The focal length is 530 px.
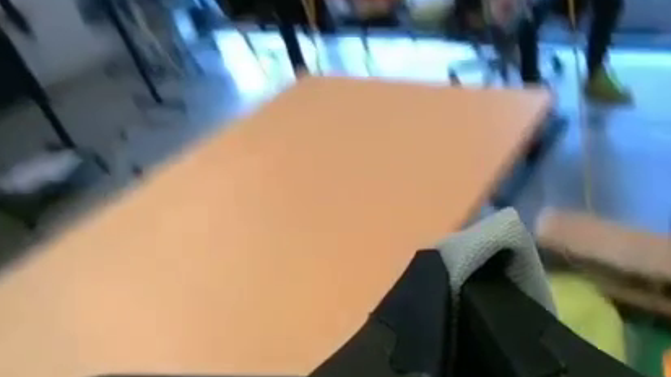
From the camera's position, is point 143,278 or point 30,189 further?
point 30,189

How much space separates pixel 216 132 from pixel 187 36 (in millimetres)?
2771

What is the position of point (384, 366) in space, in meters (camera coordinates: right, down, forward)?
(0.006, 0.021, 0.062)

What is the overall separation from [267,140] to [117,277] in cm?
45.4

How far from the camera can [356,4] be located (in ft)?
7.853

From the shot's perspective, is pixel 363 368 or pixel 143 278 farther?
pixel 143 278

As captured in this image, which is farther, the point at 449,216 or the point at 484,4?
the point at 484,4

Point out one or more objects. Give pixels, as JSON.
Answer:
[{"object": "grey-blue towel", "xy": [496, 242]}]

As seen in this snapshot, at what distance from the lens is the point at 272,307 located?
792 millimetres

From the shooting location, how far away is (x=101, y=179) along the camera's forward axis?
10.110 ft

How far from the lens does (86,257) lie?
3.431 feet

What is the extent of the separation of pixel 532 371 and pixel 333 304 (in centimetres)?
71.9

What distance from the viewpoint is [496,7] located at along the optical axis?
191.7 centimetres

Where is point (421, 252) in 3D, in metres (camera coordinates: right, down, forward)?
(0.018, 0.013, 0.106)

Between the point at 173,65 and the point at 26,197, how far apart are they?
136.5 centimetres

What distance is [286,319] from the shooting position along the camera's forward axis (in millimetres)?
765

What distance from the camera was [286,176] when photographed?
3.604 ft

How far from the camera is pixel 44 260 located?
1.075 metres
